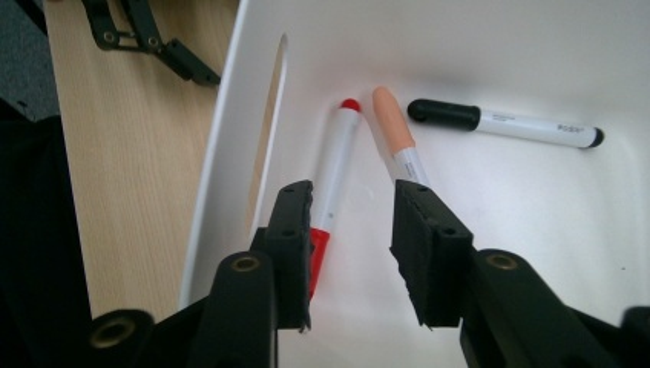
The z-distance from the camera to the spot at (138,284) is 20.7 cm.
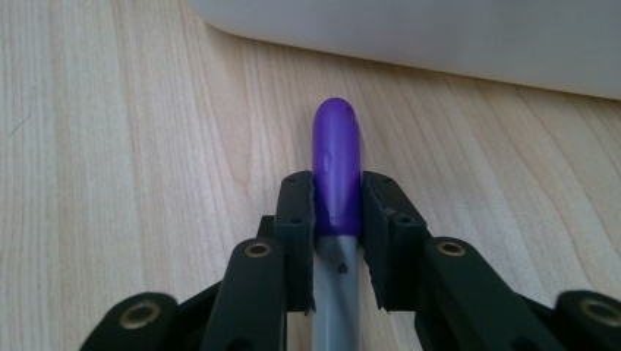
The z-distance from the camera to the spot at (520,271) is 10.8 cm.
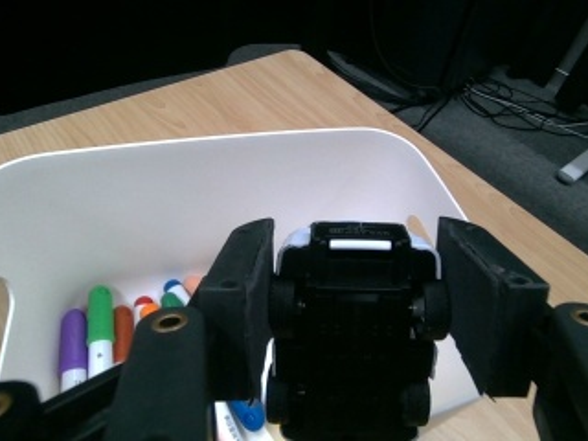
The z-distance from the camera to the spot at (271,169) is 27.9 cm.
